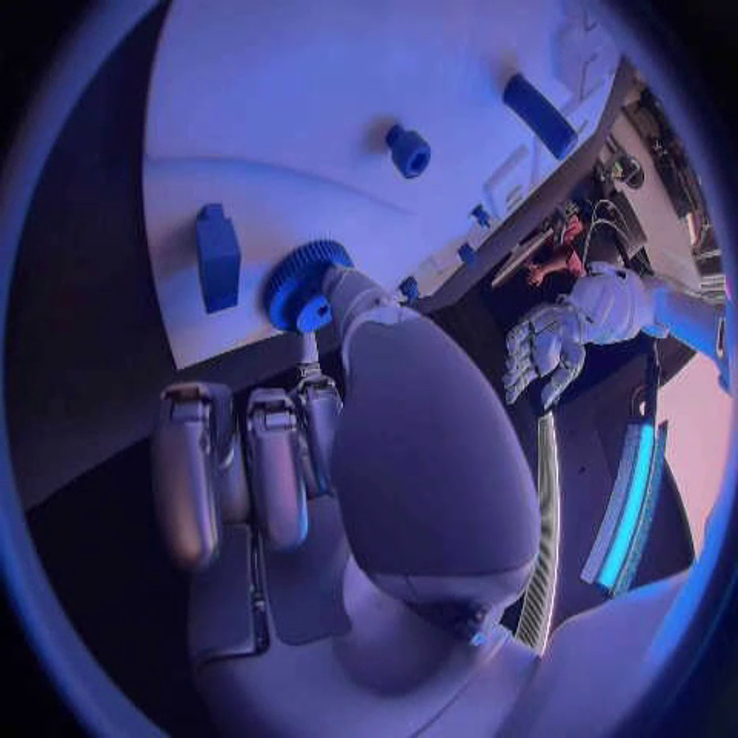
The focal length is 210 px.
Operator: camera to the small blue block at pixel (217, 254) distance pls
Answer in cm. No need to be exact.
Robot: Around 5 centimetres.
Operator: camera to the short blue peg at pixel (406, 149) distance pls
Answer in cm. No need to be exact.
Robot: Around 6 centimetres.
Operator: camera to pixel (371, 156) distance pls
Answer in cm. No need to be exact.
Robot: Around 6 centimetres.
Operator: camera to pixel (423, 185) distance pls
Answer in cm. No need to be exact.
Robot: Around 10 centimetres.
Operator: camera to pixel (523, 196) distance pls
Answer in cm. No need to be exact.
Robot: Around 18 centimetres.
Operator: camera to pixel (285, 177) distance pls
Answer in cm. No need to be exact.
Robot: Around 6 centimetres.
